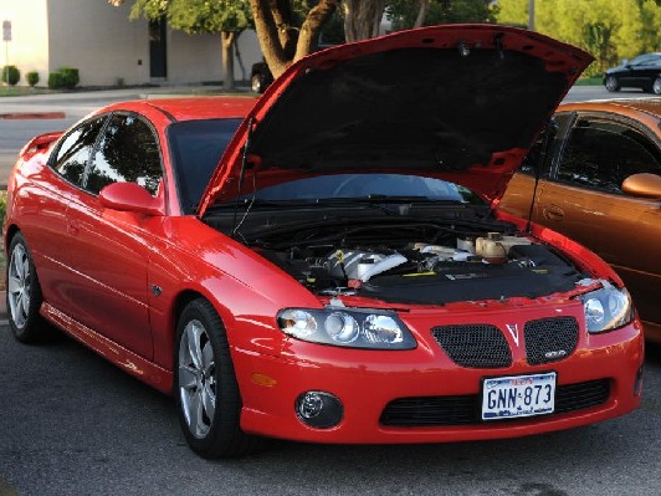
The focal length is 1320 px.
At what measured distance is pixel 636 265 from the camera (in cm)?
741

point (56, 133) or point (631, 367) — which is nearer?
point (631, 367)

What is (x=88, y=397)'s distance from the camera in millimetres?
6709

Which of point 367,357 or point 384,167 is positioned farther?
point 384,167

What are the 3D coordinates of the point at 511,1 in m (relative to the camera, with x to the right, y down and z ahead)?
(9.14, -12.43, 66.77)

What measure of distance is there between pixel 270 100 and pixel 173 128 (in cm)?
110

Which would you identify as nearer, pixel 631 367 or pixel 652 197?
pixel 631 367

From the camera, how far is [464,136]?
257 inches

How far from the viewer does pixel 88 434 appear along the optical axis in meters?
6.03

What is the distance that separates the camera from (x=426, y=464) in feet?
18.4

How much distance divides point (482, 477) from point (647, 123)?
3.10 meters

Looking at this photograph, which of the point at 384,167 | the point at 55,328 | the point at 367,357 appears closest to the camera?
the point at 367,357

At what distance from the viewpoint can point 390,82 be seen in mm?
5917

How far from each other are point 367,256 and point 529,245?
92cm

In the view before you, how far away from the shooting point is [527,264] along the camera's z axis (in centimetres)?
605

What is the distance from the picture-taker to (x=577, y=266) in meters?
6.09

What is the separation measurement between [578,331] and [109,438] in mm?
2151

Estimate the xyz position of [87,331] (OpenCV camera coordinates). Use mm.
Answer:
(-1273, 436, 6936)

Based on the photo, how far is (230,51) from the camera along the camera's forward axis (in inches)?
1798

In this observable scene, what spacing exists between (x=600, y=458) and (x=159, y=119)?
9.06ft

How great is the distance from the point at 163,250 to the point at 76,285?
3.77ft

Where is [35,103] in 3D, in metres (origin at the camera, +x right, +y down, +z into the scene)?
(-7.99, -3.90, 35.82)

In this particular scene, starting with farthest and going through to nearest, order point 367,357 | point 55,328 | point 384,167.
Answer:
point 55,328 → point 384,167 → point 367,357
